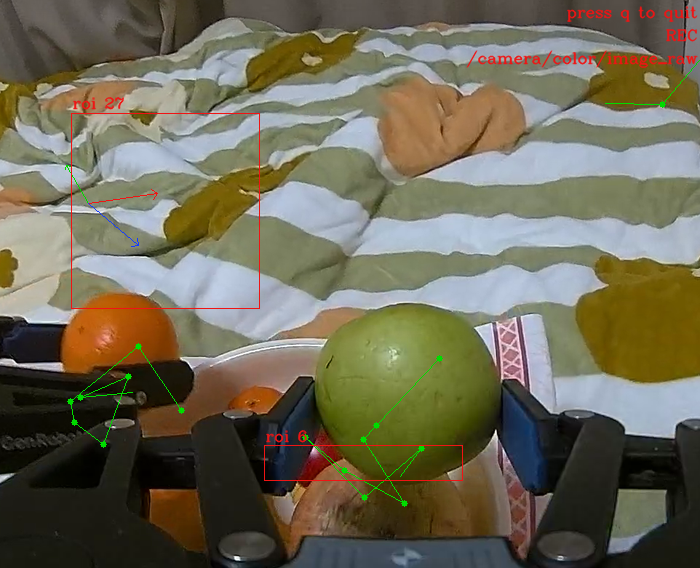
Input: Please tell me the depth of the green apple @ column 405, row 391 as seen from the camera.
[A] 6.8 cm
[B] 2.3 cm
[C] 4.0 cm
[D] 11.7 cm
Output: D
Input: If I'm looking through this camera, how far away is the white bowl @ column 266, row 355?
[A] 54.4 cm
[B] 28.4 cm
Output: B
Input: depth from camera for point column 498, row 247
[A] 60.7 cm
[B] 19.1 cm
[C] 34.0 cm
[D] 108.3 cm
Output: A
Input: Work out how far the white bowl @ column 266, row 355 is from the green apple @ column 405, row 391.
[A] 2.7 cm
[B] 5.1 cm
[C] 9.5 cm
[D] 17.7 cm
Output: D
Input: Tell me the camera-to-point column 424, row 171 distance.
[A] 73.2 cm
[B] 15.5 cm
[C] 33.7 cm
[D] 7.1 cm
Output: A
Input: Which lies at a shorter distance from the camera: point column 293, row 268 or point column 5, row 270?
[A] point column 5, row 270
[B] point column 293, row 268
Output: B
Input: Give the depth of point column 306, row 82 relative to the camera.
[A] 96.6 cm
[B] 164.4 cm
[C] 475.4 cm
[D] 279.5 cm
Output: A
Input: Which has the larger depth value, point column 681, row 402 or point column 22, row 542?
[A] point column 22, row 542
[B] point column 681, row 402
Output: B
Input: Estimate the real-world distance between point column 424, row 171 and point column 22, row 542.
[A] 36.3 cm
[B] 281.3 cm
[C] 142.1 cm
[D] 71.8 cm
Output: D
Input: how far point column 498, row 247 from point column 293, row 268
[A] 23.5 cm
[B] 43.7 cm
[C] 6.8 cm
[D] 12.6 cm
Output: A
